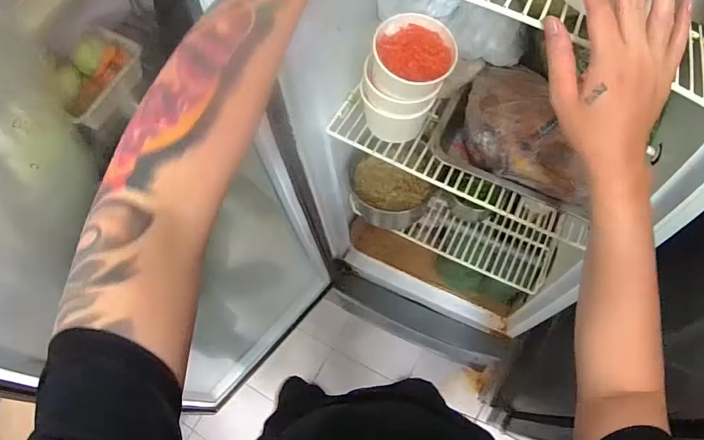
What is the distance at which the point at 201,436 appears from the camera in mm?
1380

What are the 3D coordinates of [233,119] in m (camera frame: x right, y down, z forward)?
(-0.084, -0.068, 0.294)

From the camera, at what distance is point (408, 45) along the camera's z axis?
1.722 ft

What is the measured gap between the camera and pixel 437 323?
1277mm

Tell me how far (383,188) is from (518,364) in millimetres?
881

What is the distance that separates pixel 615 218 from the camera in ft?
1.030

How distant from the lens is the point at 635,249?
1.035ft

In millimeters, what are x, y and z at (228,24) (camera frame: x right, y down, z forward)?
(-90, -134, 278)

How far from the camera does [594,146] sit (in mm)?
299

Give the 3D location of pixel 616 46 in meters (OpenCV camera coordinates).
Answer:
(0.192, -0.124, 0.260)

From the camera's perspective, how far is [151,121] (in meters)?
0.261

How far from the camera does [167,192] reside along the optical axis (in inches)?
10.46

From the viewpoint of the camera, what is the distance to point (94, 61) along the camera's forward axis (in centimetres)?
125.1
